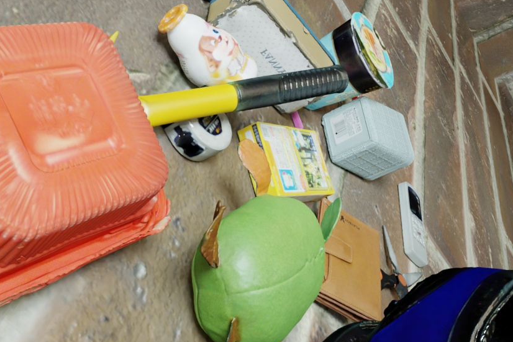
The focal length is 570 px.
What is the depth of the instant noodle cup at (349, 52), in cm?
78.8
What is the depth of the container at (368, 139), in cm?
83.8
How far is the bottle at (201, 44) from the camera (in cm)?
57.3
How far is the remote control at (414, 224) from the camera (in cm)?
97.7
